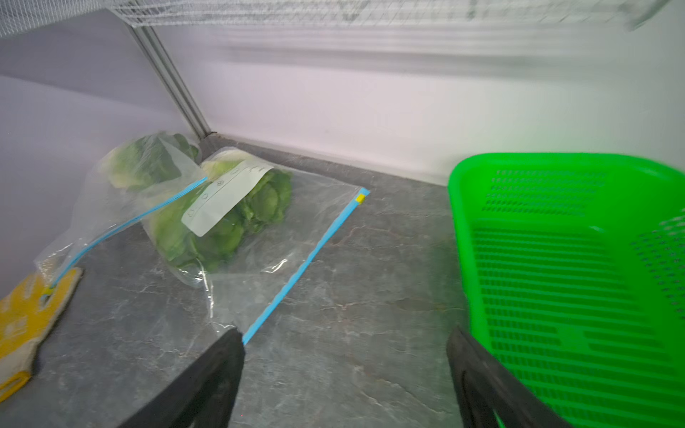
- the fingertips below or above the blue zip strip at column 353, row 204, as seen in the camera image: below
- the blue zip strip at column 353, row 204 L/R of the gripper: right
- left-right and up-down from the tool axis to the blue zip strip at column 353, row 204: right: 1.4 cm, then down: 9.9 cm
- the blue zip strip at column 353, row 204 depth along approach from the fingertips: 32.6 cm
